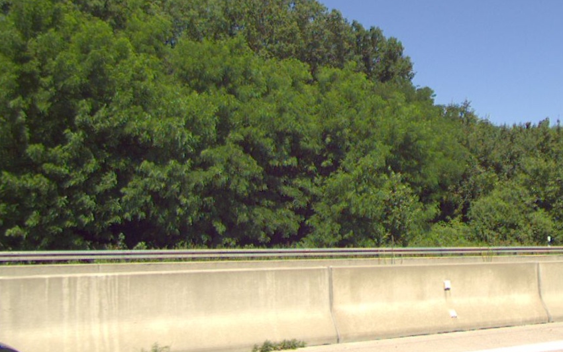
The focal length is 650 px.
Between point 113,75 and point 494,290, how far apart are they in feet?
77.1

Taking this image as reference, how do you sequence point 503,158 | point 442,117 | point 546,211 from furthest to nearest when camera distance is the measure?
point 442,117 → point 503,158 → point 546,211

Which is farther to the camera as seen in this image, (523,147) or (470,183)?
(523,147)

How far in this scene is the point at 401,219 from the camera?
3789 centimetres

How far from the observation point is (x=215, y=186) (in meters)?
32.5

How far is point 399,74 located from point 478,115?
385 inches

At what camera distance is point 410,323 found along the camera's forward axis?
25.7 feet

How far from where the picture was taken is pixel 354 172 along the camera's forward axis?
3563 cm

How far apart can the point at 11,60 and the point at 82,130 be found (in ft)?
13.4

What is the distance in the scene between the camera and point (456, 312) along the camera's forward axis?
8.23 meters

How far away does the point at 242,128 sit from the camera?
106 feet

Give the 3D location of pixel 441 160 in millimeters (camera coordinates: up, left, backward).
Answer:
(1044, -11521, -46399)

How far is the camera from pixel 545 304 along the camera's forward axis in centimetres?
900

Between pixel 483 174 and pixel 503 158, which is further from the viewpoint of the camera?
pixel 503 158

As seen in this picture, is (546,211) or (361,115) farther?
(546,211)

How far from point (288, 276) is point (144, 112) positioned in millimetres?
23068

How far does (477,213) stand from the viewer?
41423mm

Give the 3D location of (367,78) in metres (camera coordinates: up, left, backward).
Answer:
(5.58, -5.20, -39.18)

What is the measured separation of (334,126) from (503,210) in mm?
12614

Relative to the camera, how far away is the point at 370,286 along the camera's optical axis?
7.82 meters

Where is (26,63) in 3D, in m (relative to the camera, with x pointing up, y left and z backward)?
(4.05, 9.59, -25.47)

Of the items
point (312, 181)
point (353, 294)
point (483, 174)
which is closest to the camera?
point (353, 294)

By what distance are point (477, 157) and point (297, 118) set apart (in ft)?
68.4
